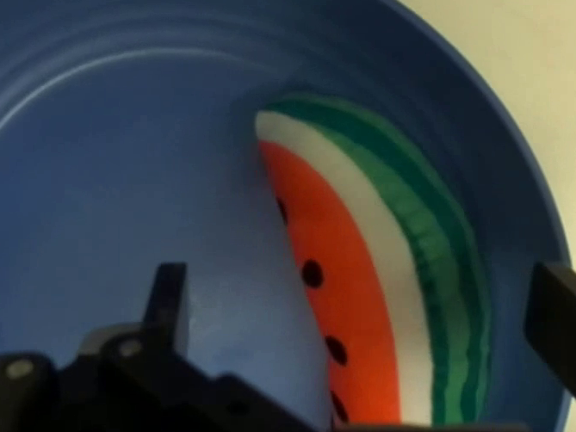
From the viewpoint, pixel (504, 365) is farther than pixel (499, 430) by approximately 11 centimetres.
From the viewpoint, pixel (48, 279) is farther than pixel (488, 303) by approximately 4 centimetres.
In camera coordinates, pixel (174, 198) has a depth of 22 centimetres.
